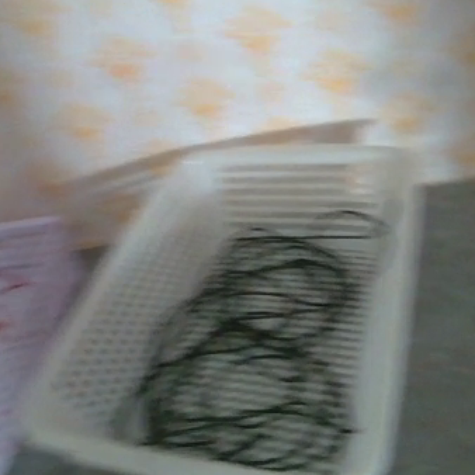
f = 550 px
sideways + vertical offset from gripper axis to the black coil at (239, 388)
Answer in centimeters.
1.2 cm left, 27.0 cm down.
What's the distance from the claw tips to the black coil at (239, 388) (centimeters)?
40.6 cm.
